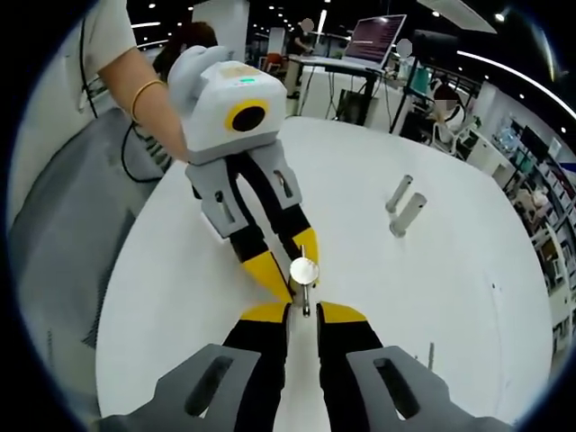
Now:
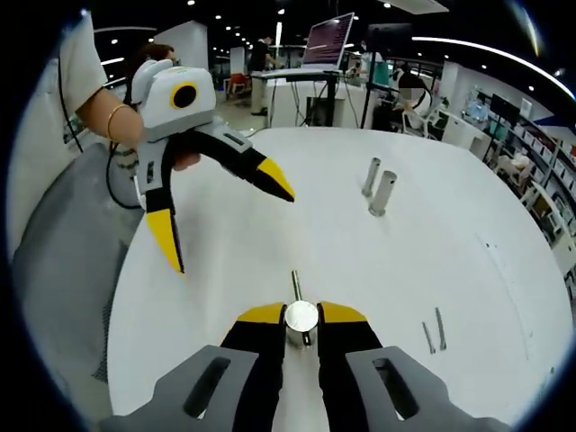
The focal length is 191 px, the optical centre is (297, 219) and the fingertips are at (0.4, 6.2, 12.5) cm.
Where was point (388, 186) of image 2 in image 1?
[415, 209]
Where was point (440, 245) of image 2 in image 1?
[450, 278]
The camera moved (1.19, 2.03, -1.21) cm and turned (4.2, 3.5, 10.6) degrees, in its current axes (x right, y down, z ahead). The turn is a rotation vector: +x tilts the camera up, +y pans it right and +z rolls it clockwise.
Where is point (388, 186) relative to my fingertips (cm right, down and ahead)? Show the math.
Match in image 1: (415, 209)
Lens distortion: large, but it mostly cancels out here
Without the rotation = (415, 209) rotated by (-4.2, -3.5, -10.6) degrees = (397, 203)
Parallax in y = 203 − 186 = 17 px
Pixels from centre = 203 − 219 = -16 px
Depth = (focal length × move down − pixels from centre × move ahead) / parallax = (191 × 2.03 − (-16) × (-1.21)) / 17 = (387.73 − 19.36) / 17 = 368.37 / 17 = 21.7 cm
Right of the camera ≈ 11.3 cm
Down from the camera ≈ -4.2 cm
From the fingertips = (right, down, depth) − fingertips = (11.3, -4.2, 21.7) − (0.4, 6.2, 12.5) = (10.9, -10.4, 9.2) cm
Between the fingers? no
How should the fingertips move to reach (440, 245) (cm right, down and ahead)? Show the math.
Match in image 1: (450, 278)
Lens distortion: too large to triangulate
Depth ≈ 21.8 cm
Right of the camera ≈ 20.6 cm
Down from the camera ≈ 3.7 cm
From the fingertips = (right, down, depth) − fingertips = (20.6, 3.7, 21.8) − (0.4, 6.2, 12.5) = (20.2, -2.5, 9.3) cm
Between the fingers? no
